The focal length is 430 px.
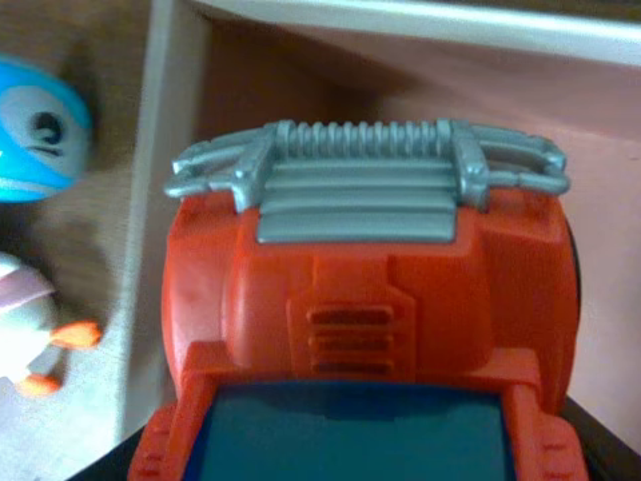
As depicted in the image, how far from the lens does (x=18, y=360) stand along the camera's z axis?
0.228m

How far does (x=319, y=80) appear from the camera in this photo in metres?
0.155

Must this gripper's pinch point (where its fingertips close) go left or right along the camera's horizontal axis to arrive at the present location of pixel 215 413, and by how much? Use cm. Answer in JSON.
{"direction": "left", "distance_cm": 2.3}

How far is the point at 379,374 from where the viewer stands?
63 millimetres

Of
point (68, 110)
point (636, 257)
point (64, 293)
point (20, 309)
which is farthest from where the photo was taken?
point (64, 293)

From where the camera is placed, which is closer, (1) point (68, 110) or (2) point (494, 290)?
(2) point (494, 290)

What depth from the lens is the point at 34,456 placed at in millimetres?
272

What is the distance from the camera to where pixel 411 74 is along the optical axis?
0.126 metres

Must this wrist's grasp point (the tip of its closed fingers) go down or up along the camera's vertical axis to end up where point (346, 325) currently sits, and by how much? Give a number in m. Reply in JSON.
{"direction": "up", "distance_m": 0.023}

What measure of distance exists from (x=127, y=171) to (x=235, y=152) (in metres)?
0.169

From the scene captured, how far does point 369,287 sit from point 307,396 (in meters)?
0.019

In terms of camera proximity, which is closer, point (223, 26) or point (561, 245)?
point (561, 245)

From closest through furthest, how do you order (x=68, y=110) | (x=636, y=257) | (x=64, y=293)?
(x=636, y=257), (x=68, y=110), (x=64, y=293)

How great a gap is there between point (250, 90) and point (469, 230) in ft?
0.306

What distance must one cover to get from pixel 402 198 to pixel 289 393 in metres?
0.033

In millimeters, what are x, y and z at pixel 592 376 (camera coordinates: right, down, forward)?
(97, 49, 146)

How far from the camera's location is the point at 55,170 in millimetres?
194

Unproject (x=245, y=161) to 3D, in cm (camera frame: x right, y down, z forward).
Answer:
(-1.1, -1.2, 6.7)

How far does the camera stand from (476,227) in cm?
5.9

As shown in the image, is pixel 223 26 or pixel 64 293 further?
pixel 64 293

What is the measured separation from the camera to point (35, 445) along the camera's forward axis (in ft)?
0.889

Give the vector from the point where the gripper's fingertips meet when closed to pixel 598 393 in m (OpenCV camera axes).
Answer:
(0.091, 0.020, 0.051)

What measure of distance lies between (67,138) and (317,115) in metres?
0.113

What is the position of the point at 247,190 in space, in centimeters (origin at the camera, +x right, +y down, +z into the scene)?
(-1.0, -0.7, 6.4)

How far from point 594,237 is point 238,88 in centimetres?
12.6

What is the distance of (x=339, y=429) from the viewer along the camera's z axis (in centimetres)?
6.0

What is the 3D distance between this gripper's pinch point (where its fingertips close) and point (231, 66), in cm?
9.3
